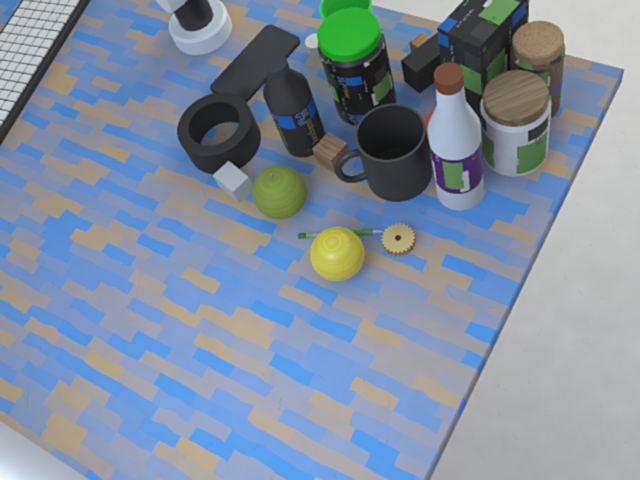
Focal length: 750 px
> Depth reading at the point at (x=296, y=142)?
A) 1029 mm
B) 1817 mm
A) 1029 mm
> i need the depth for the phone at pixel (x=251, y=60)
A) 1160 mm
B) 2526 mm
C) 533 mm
A) 1160 mm
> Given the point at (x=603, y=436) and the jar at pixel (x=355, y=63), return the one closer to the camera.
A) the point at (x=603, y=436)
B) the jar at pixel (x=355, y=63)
B) the jar at pixel (x=355, y=63)
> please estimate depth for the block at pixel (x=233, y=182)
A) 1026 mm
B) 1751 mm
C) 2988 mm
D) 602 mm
A) 1026 mm
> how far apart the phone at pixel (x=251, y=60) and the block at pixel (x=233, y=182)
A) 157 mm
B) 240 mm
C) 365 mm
B) 240 mm
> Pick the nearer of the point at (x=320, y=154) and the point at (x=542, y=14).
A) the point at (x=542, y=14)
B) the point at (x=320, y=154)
B) the point at (x=320, y=154)
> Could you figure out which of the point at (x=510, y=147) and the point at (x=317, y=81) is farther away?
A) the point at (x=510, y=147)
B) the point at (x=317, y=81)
B) the point at (x=317, y=81)
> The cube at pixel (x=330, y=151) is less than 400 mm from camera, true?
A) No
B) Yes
A) No
